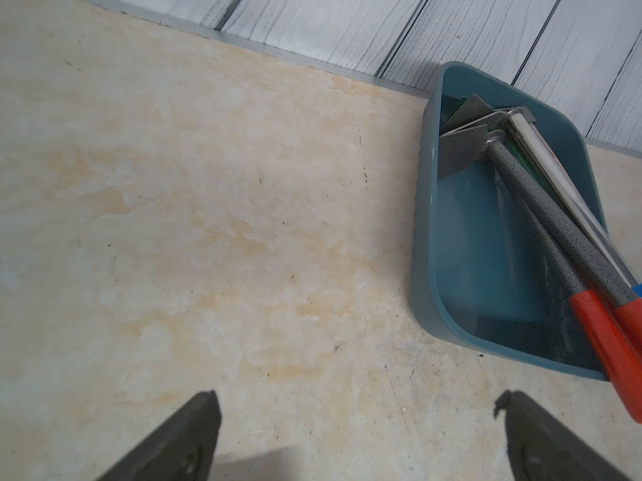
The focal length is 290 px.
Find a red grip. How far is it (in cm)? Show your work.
Position in the image: (618, 355)
Edge pixels: (603, 366), (632, 351)
Apparent size = √((632 − 603)² + (366 − 351)²) = 33 px
True size ≈ 2.8 cm
Depth = focal length × true size ÷ apparent size = 290 × 2.8 ÷ 33 = 24.6 cm
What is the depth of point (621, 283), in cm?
27.6
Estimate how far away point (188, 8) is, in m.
0.359
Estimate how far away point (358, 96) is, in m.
0.406
